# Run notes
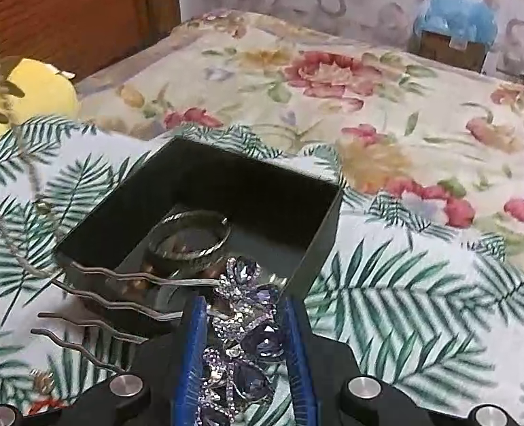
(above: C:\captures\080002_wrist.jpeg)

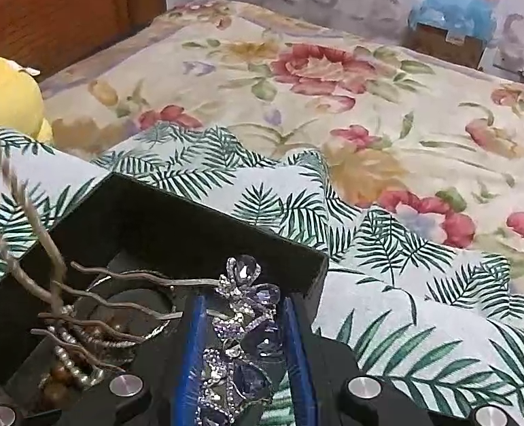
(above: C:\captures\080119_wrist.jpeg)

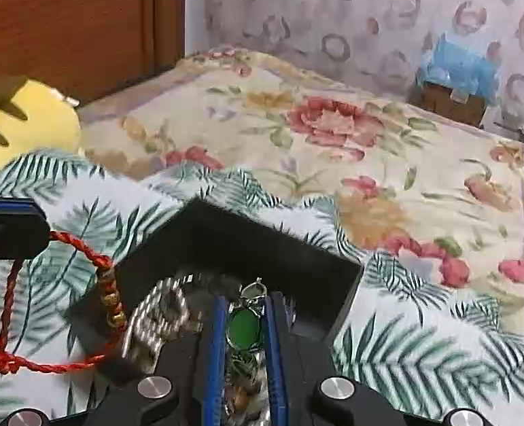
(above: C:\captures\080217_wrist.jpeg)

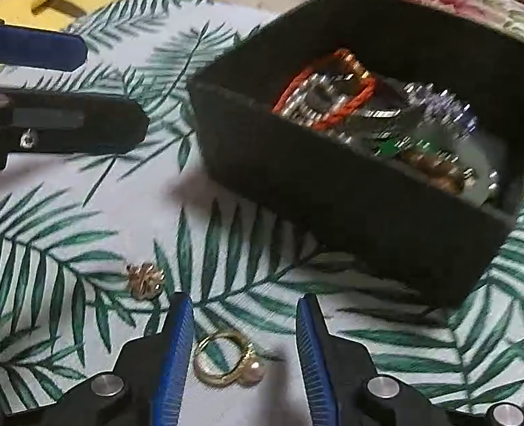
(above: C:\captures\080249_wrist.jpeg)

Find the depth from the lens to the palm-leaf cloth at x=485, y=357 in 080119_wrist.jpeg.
about 7.8 in
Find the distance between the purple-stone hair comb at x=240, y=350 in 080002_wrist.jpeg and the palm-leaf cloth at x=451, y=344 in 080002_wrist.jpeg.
about 6.8 in
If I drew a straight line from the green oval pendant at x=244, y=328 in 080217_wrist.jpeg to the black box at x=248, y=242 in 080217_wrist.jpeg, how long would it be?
about 6.3 in
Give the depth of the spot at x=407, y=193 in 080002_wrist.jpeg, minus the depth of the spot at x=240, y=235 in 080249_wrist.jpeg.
22.0 in
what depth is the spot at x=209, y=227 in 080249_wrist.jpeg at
about 7.1 in
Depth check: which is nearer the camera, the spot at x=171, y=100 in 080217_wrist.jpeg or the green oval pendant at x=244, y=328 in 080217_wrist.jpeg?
the green oval pendant at x=244, y=328 in 080217_wrist.jpeg
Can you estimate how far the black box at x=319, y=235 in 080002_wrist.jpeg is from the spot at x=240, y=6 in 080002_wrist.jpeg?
about 85.9 in
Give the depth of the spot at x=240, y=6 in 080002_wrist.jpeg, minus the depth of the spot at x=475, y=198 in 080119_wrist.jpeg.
54.7 in
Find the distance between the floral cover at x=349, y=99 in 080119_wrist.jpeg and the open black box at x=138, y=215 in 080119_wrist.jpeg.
about 31.8 in
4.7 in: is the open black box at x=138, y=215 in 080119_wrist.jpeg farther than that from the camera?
yep
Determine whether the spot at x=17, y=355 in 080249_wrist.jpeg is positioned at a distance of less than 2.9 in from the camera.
nope
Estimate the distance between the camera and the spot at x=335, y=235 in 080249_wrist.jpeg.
about 6.4 in
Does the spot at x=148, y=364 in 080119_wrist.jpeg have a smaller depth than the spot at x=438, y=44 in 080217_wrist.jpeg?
yep
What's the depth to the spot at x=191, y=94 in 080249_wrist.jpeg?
about 6.2 in
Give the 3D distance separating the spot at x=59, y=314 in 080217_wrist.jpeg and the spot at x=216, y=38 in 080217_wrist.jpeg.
about 87.8 in
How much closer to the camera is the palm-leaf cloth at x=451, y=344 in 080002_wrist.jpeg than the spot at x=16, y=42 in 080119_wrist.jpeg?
24.5 in
